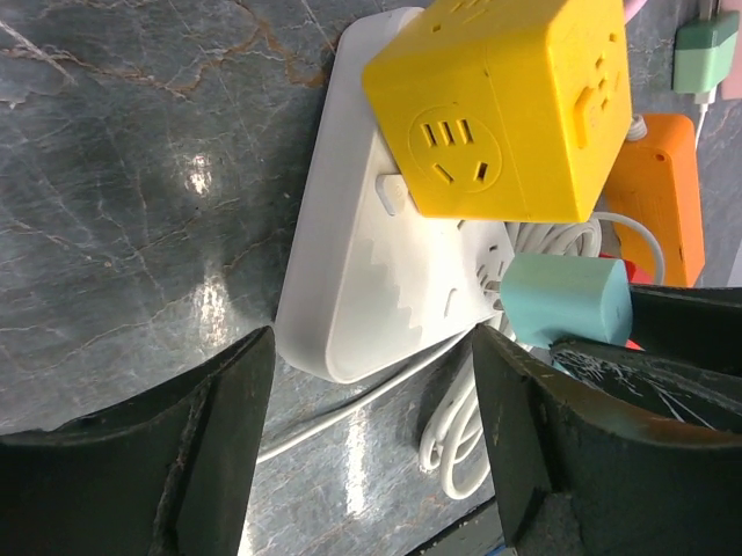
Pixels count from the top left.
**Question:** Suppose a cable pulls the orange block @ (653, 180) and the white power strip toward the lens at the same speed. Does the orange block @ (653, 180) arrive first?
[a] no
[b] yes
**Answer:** [a] no

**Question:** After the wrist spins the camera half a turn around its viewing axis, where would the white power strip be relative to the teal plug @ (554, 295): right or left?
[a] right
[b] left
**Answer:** [a] right

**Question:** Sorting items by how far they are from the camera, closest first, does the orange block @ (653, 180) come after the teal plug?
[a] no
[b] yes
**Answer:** [b] yes

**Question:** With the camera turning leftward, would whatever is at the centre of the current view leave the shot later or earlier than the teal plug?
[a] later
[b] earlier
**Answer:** [a] later

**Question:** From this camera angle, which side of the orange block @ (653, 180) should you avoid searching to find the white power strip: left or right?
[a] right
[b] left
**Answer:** [a] right

